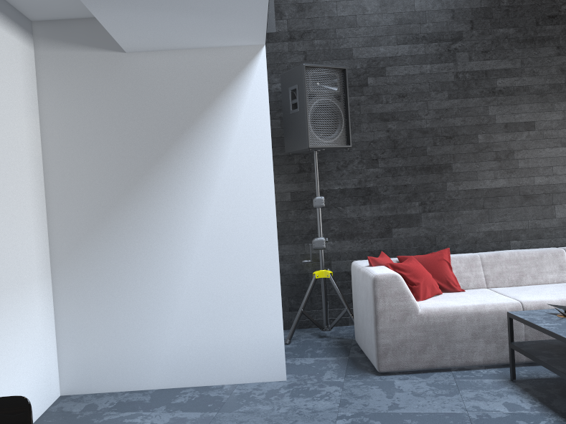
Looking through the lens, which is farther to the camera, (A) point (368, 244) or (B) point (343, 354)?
(A) point (368, 244)

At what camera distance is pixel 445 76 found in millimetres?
5890

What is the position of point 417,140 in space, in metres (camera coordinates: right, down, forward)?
(1.23, -0.65, 5.89)

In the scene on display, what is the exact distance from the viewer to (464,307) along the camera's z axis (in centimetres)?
426

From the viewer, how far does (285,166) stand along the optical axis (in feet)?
19.2

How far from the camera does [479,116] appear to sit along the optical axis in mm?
5912

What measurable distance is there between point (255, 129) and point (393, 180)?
2.07 meters

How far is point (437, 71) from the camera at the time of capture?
5.89m

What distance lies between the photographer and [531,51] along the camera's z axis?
5.92 m

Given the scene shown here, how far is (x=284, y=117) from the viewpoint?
5.49 meters

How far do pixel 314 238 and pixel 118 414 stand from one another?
230 cm

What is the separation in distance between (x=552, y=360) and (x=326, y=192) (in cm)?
275

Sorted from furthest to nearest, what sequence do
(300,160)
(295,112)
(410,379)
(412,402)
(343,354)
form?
(300,160)
(295,112)
(343,354)
(410,379)
(412,402)

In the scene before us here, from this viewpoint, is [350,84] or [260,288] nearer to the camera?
[260,288]

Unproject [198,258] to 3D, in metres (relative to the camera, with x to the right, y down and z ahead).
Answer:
(-0.56, 0.31, 4.21)

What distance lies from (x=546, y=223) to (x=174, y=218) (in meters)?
3.61

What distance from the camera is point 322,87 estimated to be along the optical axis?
5235mm

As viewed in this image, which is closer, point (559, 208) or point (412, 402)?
point (412, 402)

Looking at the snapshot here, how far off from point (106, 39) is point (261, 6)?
131 centimetres

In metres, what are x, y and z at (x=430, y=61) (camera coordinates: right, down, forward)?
(1.35, -1.38, 5.88)

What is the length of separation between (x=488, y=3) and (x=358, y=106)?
1515 millimetres

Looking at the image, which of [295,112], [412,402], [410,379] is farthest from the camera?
[295,112]

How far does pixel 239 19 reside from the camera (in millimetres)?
3580
